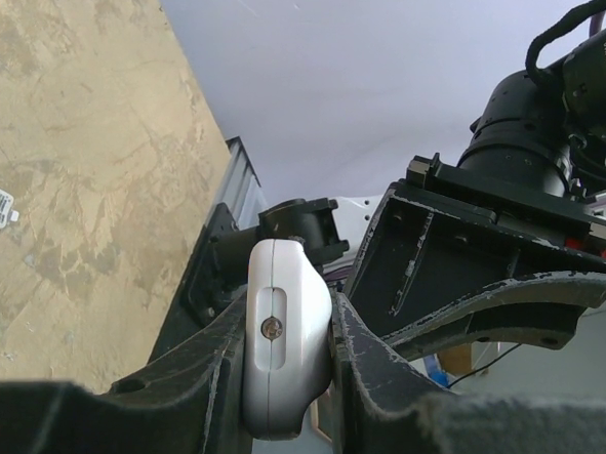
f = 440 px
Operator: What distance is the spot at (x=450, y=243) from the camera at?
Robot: Maybe 19.6 cm.
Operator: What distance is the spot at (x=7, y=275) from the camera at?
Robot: Maybe 25.2 cm.
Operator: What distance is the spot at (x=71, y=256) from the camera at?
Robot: Maybe 30.3 cm.
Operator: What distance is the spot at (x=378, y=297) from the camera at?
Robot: Maybe 18.9 cm.
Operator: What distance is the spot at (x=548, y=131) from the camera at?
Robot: Maybe 22.3 cm.
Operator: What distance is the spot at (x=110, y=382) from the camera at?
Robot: Maybe 30.4 cm.
